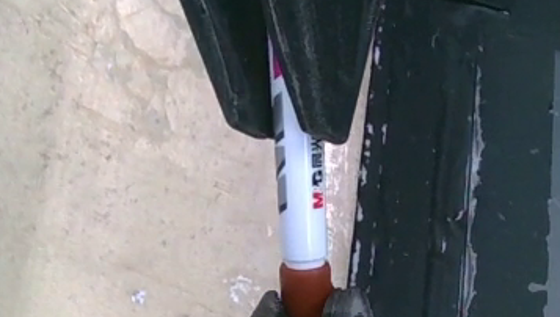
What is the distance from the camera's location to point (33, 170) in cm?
31.1

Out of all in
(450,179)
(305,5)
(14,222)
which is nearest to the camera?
(305,5)

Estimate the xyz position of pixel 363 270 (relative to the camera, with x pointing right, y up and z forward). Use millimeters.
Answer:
(42, -56, 332)

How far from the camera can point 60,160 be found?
314 mm

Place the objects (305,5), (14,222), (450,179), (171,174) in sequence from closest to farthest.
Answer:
(305,5), (14,222), (171,174), (450,179)

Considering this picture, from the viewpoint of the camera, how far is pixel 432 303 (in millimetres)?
333

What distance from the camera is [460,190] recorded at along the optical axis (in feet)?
1.159

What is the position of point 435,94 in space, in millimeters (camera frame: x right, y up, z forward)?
(86, 35, 366)

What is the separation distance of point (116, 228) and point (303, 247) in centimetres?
19.0

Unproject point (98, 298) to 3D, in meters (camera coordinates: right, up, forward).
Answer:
(-0.079, -0.062, 0.302)

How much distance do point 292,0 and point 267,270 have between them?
0.222 meters

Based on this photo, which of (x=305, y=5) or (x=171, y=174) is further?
(x=171, y=174)

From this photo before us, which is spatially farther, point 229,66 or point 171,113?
point 171,113

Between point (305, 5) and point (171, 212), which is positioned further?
point (171, 212)

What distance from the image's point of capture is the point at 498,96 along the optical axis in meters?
0.374

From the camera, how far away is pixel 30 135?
12.37 inches

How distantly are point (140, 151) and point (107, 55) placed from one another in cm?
4.9

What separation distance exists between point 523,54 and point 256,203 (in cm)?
18.3

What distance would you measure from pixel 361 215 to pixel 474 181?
0.068 m

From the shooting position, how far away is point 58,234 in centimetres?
30.5

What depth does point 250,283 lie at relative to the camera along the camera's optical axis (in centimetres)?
31.9

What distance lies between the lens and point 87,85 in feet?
1.071

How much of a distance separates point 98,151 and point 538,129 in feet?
0.781
